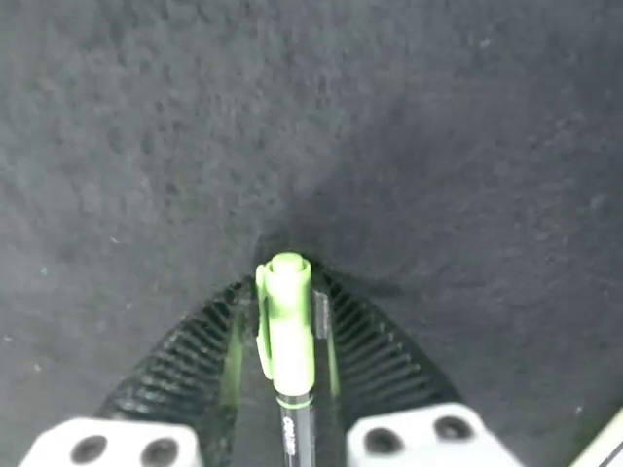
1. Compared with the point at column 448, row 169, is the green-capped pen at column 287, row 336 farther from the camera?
Yes
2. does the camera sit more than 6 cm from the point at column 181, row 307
Yes
